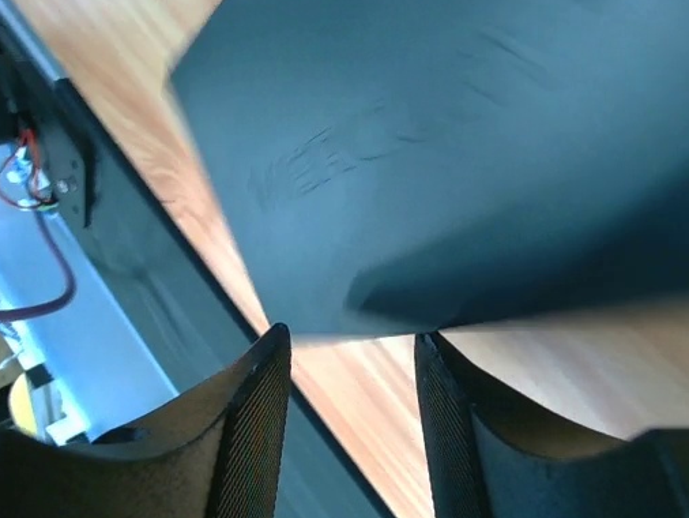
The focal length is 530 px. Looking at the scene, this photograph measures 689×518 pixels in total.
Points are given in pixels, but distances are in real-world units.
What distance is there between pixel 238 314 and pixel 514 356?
0.492 feet

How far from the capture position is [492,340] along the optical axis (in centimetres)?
14.8

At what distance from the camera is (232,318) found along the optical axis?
0.856ft

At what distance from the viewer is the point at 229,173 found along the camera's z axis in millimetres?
166

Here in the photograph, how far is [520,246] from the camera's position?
0.102 m

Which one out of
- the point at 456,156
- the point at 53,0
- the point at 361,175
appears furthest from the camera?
the point at 53,0

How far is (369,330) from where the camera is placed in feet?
0.488

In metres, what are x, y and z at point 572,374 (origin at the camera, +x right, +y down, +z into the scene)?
(0.059, 0.030, 0.133)

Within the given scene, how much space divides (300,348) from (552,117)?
16.2 cm

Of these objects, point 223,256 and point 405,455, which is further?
point 223,256

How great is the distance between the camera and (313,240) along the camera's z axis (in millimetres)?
147

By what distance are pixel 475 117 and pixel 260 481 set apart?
78 mm

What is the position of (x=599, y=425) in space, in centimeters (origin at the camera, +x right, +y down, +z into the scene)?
(6.6, 4.3, 13.3)

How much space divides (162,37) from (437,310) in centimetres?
16.6

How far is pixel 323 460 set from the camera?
24.6 centimetres

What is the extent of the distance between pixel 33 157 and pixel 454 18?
35.2cm

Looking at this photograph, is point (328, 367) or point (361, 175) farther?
point (328, 367)

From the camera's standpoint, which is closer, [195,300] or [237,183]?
[237,183]

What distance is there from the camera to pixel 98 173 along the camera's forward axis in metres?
0.314

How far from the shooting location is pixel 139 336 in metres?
0.363

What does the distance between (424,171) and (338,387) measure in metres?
0.131

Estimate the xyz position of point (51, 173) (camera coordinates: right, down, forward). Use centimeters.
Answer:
(-19.4, -5.6, 35.2)

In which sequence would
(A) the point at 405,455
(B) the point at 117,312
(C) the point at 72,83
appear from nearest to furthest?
(A) the point at 405,455 → (C) the point at 72,83 → (B) the point at 117,312
